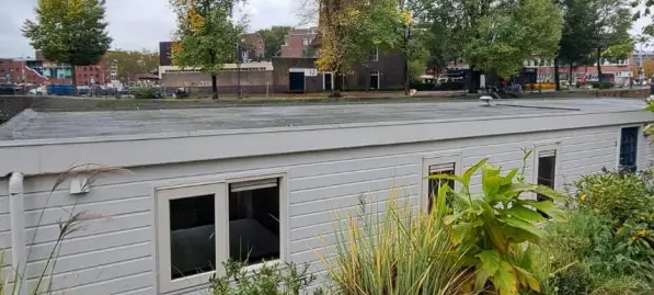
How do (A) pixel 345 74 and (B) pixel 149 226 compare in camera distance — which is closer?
(B) pixel 149 226

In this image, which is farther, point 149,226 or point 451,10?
point 451,10

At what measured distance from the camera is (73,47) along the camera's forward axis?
100ft

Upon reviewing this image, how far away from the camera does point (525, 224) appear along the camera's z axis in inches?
90.3

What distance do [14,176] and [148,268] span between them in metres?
1.32

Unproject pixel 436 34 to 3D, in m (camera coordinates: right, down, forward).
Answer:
(6.83, -7.01, 29.07)

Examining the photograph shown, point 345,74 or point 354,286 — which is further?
point 345,74

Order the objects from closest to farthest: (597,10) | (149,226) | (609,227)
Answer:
(609,227) < (149,226) < (597,10)

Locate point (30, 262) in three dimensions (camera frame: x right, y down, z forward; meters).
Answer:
(-2.30, 0.89, 3.95)

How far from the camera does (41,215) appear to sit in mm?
3923

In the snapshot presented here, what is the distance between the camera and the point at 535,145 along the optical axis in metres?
6.97

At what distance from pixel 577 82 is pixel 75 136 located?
5583cm

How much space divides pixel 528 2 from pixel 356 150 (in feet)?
85.9

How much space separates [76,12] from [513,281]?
110 feet

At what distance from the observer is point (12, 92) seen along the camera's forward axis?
40352 mm

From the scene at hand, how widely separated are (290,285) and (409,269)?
24.9 inches

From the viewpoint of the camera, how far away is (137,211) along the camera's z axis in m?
4.29

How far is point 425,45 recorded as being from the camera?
2916 cm

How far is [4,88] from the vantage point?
135ft

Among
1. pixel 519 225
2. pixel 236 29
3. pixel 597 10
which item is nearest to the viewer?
pixel 519 225

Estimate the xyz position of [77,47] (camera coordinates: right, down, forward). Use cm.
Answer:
(-1550, -628, 3069)

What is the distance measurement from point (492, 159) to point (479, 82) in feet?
93.1

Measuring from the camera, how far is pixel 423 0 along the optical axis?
94.7 ft
